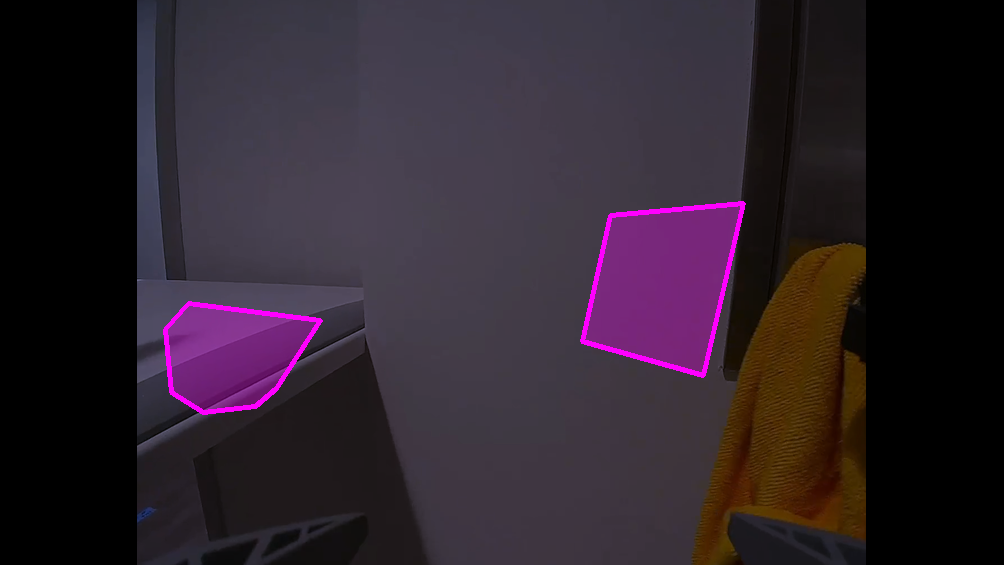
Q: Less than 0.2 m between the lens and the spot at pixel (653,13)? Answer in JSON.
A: {"result": false}
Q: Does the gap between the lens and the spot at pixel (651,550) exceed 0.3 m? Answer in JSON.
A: {"result": true}
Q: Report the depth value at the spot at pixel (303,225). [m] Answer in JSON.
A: {"result_m": 0.736}
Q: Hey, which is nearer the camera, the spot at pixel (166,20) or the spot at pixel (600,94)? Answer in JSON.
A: {"result": "spot at pixel (600,94)"}
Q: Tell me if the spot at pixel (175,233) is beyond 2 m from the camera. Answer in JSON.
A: {"result": false}
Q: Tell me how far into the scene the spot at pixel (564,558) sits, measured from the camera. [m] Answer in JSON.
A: {"result_m": 0.427}
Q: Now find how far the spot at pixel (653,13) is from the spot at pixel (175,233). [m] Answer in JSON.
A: {"result_m": 0.730}
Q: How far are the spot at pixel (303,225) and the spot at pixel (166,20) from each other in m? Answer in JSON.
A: {"result_m": 0.380}
